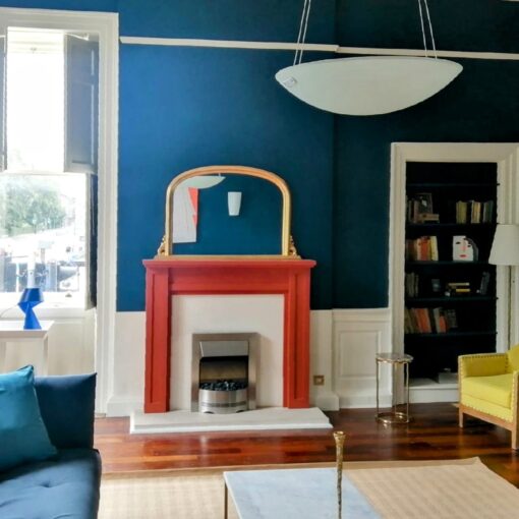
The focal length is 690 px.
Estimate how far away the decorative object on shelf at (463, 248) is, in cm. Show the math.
Opposite edges: (465, 235), (465, 261)
Real size ≈ 23.4 cm
Apparent size = 261 − 235 = 26 px
Distance from the camera = focal length × real size ÷ apparent size = 690 × 23.4 ÷ 26 = 621.0 cm
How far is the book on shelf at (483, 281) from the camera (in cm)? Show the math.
Opposite edges: (488, 271), (480, 295)
Real size ≈ 22.0 cm
Apparent size = √((488 − 480)² + (295 − 271)²) = 25 px
Distance from the camera = focal length × real size ÷ apparent size = 690 × 22.0 ÷ 25 = 607.2 cm
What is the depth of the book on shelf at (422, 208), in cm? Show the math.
Opposite edges: (406, 215), (439, 215)
Real size ≈ 29.1 cm
Apparent size = 439 − 406 = 33 px
Distance from the camera = focal length × real size ÷ apparent size = 690 × 29.1 ÷ 33 = 608.5 cm
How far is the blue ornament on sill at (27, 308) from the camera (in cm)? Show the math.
Opposite edges: (31, 287), (28, 330)
Real size ≈ 32.4 cm
Apparent size = √((31 − 28)² + (330 − 287)²) = 43 px
Distance from the camera = focal length × real size ÷ apparent size = 690 × 32.4 ÷ 43 = 519.9 cm
